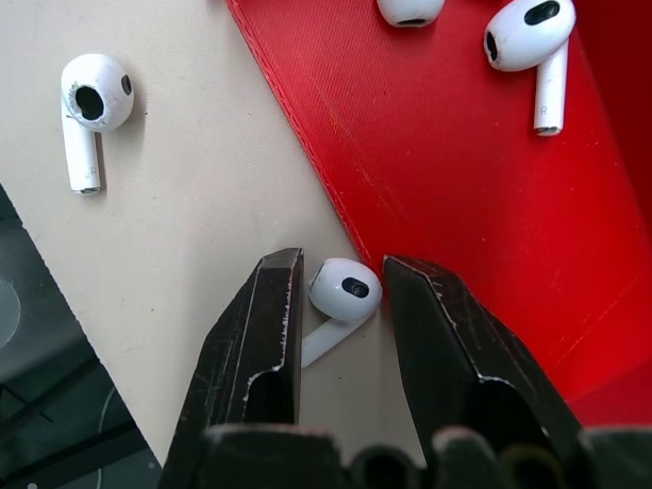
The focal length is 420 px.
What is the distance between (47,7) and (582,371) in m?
0.16

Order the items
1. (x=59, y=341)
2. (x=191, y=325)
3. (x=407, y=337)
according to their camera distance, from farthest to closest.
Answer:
1. (x=59, y=341)
2. (x=191, y=325)
3. (x=407, y=337)

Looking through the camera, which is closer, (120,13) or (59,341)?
(120,13)

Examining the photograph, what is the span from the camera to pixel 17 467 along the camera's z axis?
816mm

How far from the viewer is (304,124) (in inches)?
3.89

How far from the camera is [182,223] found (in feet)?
0.33

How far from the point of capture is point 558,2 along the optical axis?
0.09m

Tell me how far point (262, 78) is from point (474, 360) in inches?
2.98

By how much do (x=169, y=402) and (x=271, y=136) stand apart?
74mm

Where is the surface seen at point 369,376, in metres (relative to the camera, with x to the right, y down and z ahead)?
(0.011, 0.035, 0.112)

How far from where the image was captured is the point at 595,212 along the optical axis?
11.0 cm

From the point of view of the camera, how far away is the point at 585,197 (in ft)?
0.36

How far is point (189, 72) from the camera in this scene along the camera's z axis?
0.10 m

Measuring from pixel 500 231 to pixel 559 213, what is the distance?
0.02 metres

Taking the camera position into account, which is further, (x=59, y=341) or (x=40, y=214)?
(x=59, y=341)

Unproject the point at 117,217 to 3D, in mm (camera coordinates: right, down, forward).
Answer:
(-50, -7, 100)

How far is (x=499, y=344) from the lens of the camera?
0.07 m

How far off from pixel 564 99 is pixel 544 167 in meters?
0.02

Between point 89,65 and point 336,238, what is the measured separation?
0.07 m

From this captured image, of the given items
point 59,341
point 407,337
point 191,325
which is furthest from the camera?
point 59,341

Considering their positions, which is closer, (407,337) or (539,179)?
(407,337)

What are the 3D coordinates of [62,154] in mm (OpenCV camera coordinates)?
(-62, -21, 96)

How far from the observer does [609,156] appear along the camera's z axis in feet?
0.35
